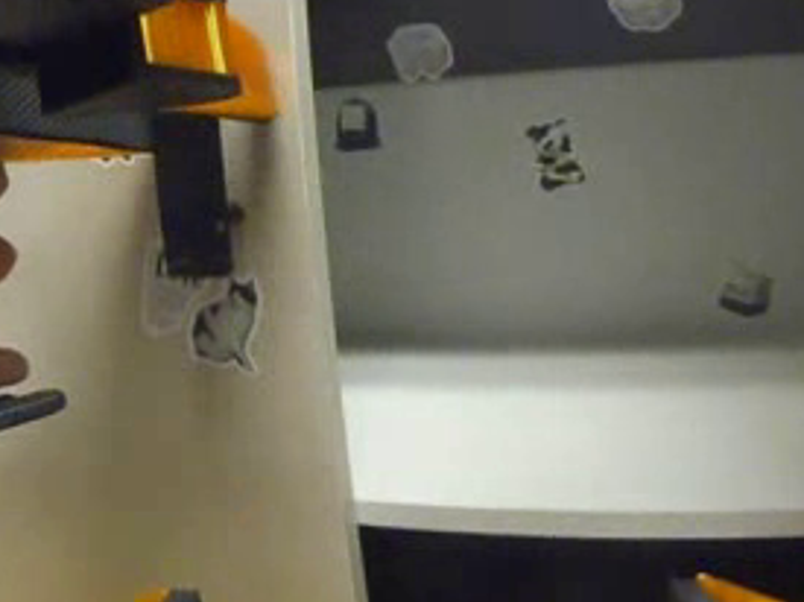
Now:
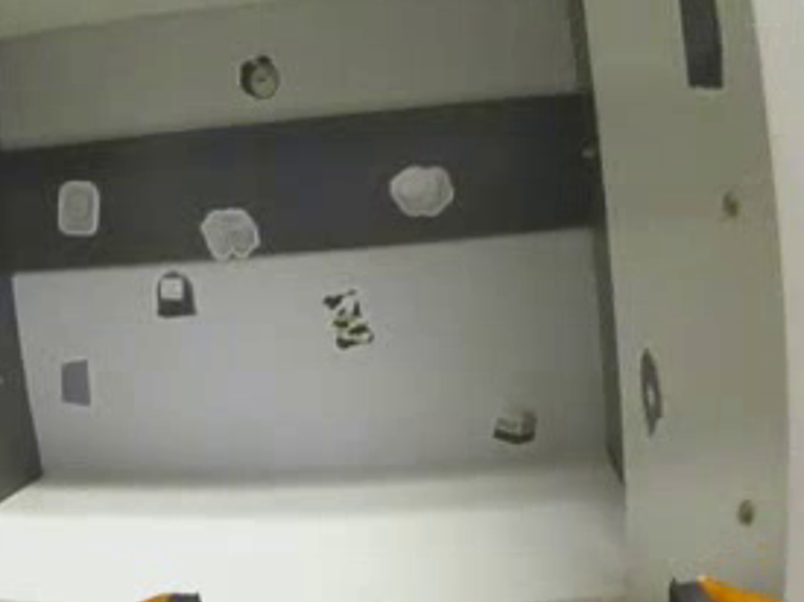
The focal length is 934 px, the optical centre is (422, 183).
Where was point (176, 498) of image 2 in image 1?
[359, 366]
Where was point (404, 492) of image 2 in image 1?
[616, 367]
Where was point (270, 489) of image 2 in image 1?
[453, 357]
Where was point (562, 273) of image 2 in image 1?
out of view
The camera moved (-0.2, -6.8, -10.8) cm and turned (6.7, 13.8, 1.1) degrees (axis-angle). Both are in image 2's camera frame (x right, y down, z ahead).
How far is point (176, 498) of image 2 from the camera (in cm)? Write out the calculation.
Same point in image 1: (359, 366)
Lens distortion: too large to triangulate
Depth ~ 65.9 cm
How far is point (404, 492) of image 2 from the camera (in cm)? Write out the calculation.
Same point in image 1: (616, 367)
Lens distortion: too large to triangulate
Depth ~ 65.0 cm
